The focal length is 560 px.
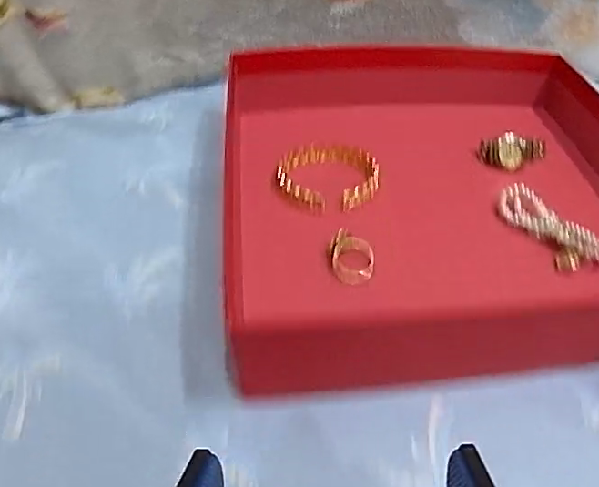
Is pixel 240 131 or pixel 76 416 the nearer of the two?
pixel 76 416

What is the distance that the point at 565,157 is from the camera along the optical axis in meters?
0.353

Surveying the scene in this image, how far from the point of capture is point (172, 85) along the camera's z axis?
1.536 ft

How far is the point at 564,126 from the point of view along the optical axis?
1.233 ft

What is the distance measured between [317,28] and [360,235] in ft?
0.741

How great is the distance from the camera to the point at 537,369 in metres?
0.221

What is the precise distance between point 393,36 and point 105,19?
238 millimetres

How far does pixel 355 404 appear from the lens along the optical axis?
21.4cm

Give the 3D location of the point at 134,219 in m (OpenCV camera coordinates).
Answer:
(-0.095, -0.015, 0.313)

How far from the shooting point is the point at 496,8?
0.415 metres

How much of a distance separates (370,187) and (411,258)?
0.184 feet

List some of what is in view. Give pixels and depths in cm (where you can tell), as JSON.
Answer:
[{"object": "gold bangle", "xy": [328, 177]}, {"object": "watch", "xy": [512, 152], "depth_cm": 33.6}, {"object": "red tray", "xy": [469, 350], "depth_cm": 20.5}, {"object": "pearl strand", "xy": [551, 228]}]

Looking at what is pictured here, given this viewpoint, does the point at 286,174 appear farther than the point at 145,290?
Yes

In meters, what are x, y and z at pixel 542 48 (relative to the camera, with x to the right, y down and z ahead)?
(0.207, -0.176, 0.437)

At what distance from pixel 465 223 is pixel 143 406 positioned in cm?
19.5

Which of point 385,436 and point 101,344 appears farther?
point 101,344

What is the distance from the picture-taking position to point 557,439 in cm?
19.6

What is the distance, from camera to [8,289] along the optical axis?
268mm
